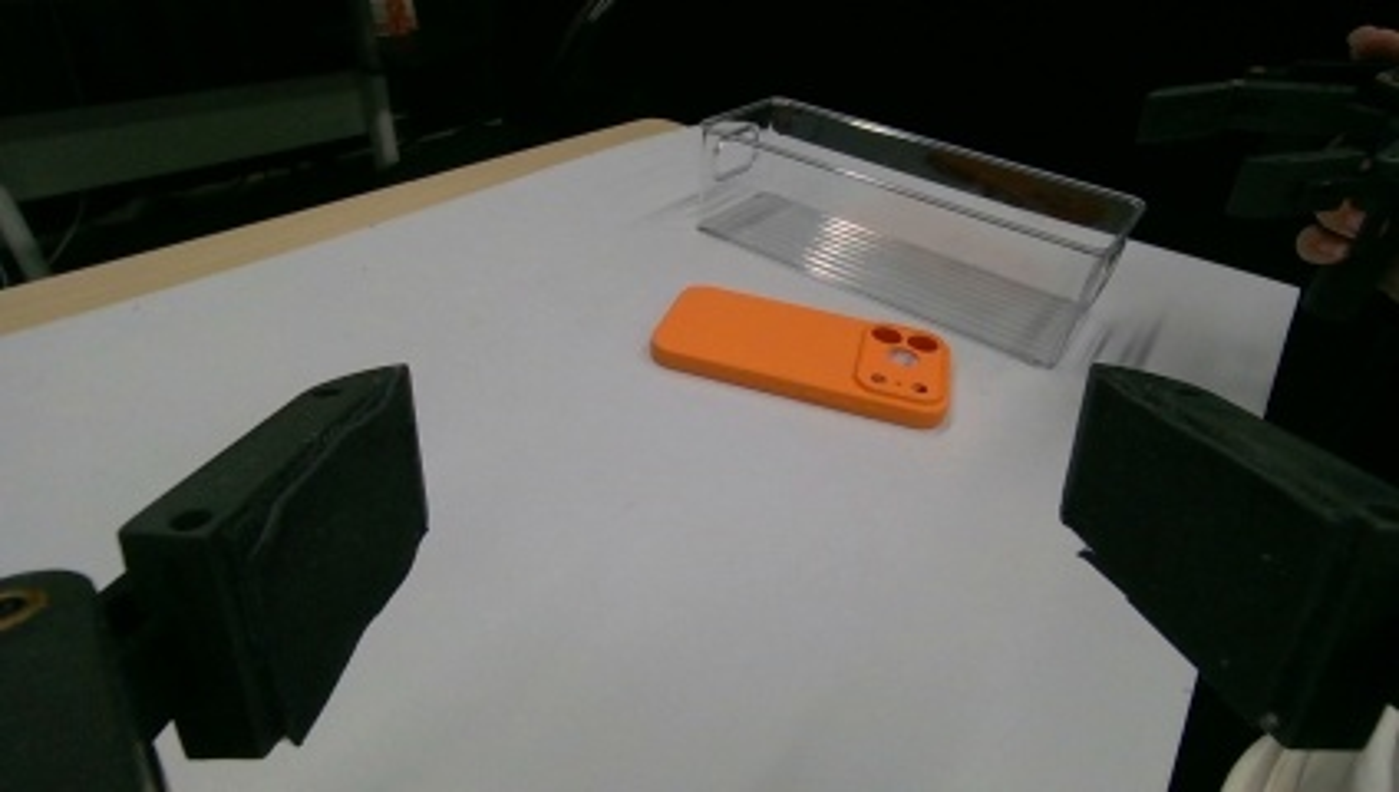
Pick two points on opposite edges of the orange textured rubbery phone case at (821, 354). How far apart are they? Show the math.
Physical size ≈ 15.0 cm
Edges: (667, 317), (949, 386)
Apparent size = √((949 - 667)² + (386 - 317)²) = 290 px
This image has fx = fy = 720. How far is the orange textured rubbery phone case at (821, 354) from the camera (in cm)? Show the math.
Distance = focal length · physical size / apparent size = 720 · 15.0 / 290 = 37.2 cm
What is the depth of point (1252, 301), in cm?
49.3
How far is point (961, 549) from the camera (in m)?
0.285
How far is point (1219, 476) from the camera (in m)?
0.071
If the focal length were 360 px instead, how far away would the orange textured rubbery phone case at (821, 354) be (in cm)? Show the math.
Distance = focal length · physical size / apparent size = 360 · 15.0 / 290 = 18.6 cm
